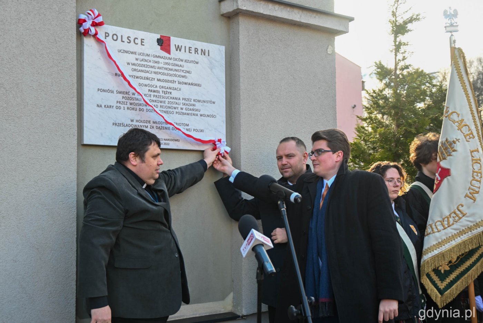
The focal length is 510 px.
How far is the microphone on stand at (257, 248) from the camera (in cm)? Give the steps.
Opposite edges: (242, 216), (274, 273)
True size ~ 32.5 cm
Apparent size = sqrt((274 - 242)**2 + (273 - 216)**2) = 65 px
Depth = focal length * true size / apparent size = 510 * 32.5 / 65 = 255.0 cm
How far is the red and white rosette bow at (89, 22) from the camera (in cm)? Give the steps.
Opposite edges: (77, 22), (104, 22)
True size ~ 22.0 cm
Apparent size = 104 - 77 = 27 px
Depth = focal length * true size / apparent size = 510 * 22.0 / 27 = 415.6 cm
